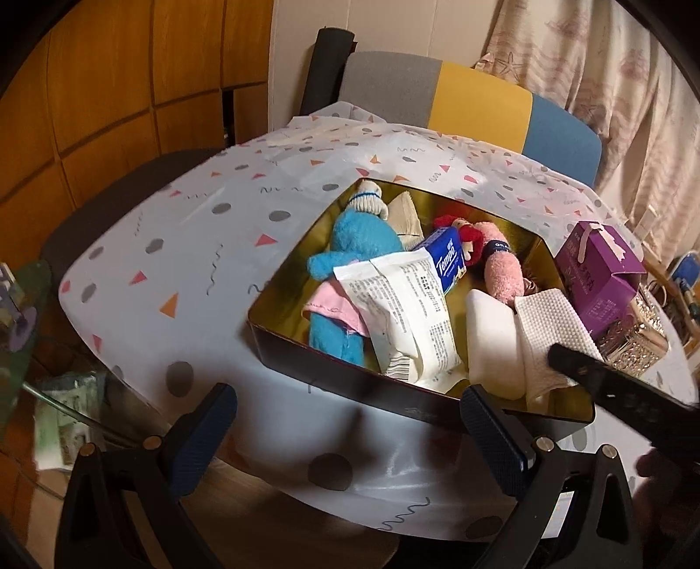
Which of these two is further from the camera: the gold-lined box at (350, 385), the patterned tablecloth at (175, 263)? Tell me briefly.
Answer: I'd go with the patterned tablecloth.
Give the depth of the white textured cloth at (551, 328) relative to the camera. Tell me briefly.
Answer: Its depth is about 200 millimeters.
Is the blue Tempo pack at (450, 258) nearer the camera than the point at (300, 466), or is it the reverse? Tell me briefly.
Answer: the point at (300, 466)
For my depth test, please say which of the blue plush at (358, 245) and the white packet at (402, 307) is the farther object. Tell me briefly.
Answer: The blue plush.
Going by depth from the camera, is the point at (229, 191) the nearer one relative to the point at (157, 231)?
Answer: No
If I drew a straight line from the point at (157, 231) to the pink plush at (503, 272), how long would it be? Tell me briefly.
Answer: Around 465 millimeters.
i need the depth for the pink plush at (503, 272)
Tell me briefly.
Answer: Roughly 248 millimeters from the viewpoint.
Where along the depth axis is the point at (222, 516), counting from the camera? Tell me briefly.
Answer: Looks like 498 millimeters.
